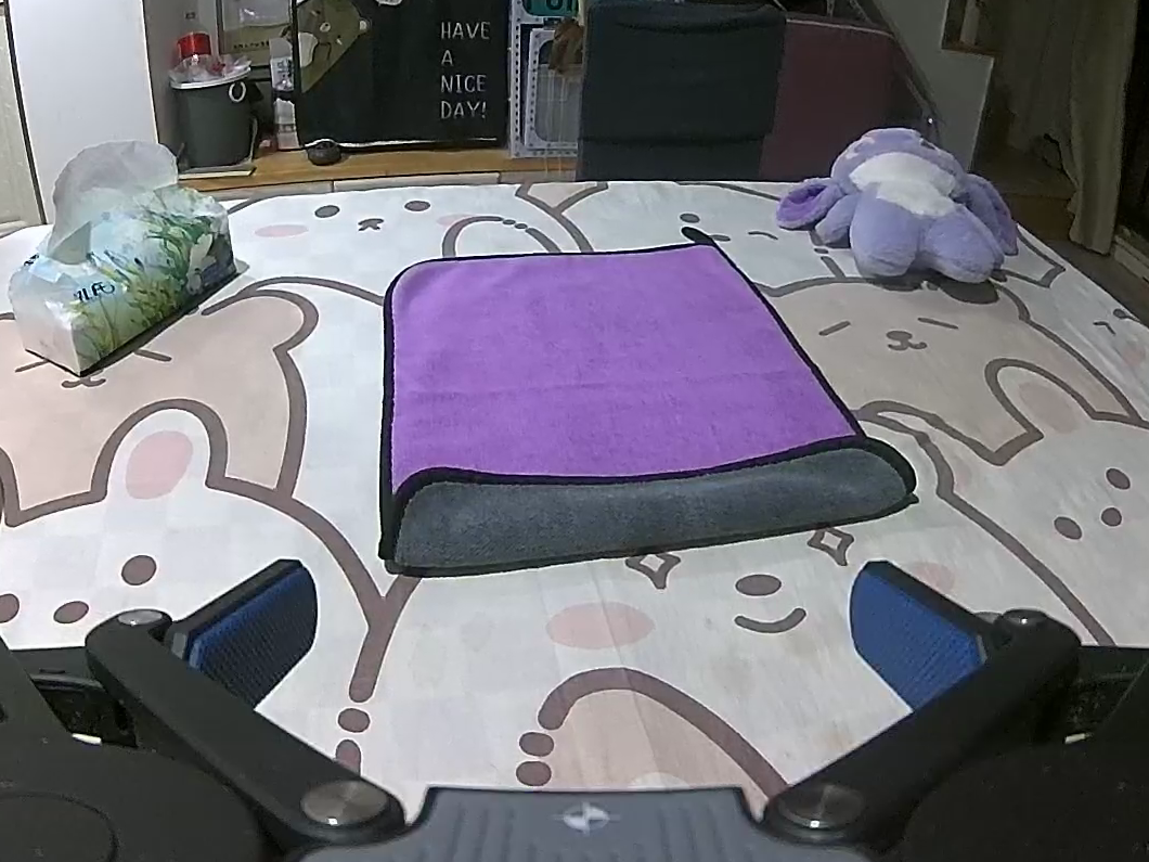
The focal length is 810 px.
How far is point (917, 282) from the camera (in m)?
0.71
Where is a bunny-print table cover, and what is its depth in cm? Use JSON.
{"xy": [1046, 422], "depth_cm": 54.0}
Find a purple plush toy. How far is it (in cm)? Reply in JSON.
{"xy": [895, 196], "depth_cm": 70.4}
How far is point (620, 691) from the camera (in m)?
0.35
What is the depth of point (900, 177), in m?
0.73
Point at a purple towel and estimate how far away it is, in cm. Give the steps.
Position in the image: (606, 398)
Edge pixels: (385, 421), (827, 387)
Span in the image = √((827 - 385)² + (421 - 387)²) = 443 px
Real span ≈ 30.1 cm
Depth = focal length · real span / span in the image = 810 · 30.1 / 443 = 55.0 cm
